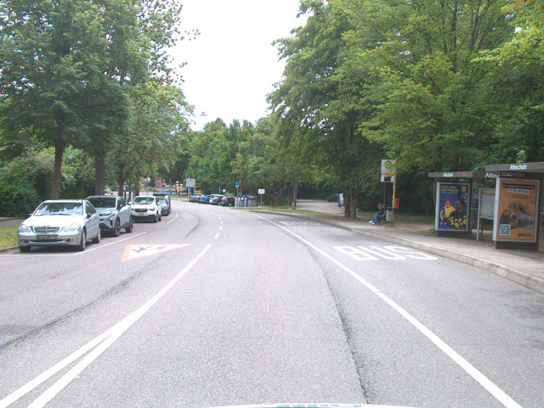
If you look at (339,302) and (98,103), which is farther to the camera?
(98,103)

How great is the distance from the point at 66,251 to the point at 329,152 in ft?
83.3

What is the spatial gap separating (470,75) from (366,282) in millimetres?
15548

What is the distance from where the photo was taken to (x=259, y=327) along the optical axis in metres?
6.75

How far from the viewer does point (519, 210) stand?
16.7m

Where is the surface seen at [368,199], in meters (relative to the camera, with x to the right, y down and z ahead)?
(9.85, -0.45, 55.68)

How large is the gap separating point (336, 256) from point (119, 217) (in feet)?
36.0

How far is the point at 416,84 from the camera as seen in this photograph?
24.5m

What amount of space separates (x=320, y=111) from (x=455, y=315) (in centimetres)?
2684

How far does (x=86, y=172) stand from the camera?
37892mm

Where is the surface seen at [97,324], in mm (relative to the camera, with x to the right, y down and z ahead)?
(-2158, 1415, 6872)

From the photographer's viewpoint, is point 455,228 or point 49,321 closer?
point 49,321

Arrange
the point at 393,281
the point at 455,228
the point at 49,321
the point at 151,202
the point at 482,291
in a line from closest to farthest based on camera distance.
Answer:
the point at 49,321
the point at 482,291
the point at 393,281
the point at 455,228
the point at 151,202

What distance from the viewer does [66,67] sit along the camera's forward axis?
20.6 m

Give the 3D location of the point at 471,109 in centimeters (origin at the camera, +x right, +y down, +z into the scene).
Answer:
(794, -357, 2154)

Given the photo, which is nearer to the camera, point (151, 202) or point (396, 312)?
point (396, 312)

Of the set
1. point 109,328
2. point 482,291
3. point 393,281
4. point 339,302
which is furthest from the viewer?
point 393,281

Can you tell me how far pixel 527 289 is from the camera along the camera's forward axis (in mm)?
9277

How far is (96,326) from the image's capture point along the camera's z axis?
22.3 ft

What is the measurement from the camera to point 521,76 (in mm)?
23616

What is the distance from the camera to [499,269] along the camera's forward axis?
11.1 m

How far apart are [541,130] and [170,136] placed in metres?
24.2

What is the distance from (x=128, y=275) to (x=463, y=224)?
15343 millimetres
